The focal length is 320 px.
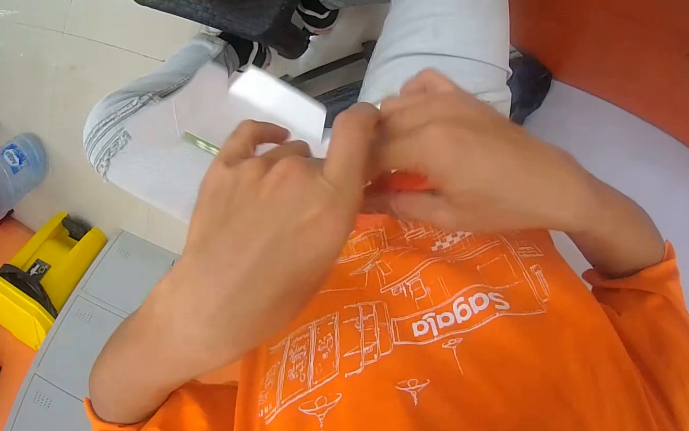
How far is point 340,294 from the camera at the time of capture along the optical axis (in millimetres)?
277

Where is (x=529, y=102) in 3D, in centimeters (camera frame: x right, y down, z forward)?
(62.8, -38.6, 90.1)

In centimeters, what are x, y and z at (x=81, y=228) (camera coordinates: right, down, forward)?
(-115.4, 4.7, 105.8)

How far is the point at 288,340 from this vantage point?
247 millimetres

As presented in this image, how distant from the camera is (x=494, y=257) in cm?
23.5

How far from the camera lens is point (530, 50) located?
81.5 cm

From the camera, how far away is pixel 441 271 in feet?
0.80

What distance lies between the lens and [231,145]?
0.16 metres

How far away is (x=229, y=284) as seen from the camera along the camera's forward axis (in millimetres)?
135

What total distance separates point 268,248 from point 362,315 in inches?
5.12

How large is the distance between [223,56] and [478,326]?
1.990 feet

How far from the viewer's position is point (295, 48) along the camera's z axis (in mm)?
777

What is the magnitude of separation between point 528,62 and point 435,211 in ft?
3.32

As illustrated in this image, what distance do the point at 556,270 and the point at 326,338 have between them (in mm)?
187

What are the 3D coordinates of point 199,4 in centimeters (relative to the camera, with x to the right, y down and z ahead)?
(-22.5, -33.9, 38.7)

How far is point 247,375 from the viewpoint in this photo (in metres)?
0.24
